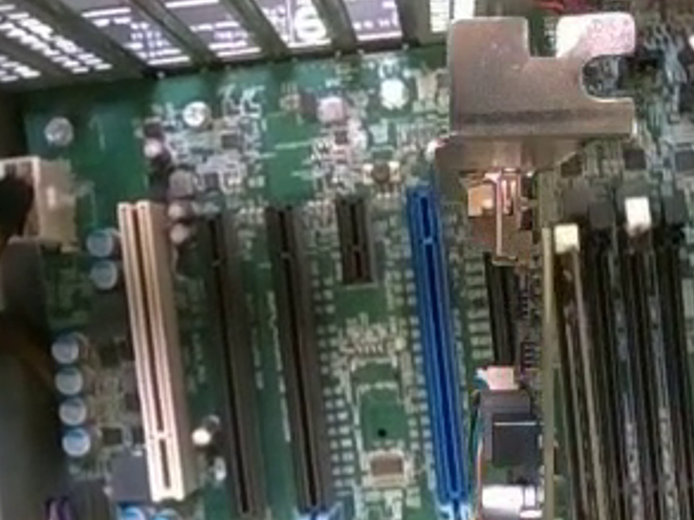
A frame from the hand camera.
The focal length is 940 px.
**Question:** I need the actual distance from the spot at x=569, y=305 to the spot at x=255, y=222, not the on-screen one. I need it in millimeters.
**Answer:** About 95 mm, straight-line.

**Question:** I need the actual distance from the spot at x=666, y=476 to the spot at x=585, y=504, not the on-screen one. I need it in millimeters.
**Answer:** About 25 mm, straight-line.

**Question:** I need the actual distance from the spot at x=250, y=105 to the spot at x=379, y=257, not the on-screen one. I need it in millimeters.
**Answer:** About 59 mm, straight-line.

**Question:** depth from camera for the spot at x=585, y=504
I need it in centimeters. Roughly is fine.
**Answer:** 27 cm from the camera.

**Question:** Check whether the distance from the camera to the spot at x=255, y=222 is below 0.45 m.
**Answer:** Yes

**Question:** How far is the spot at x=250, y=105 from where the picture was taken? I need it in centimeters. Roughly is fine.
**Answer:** Around 28 cm.

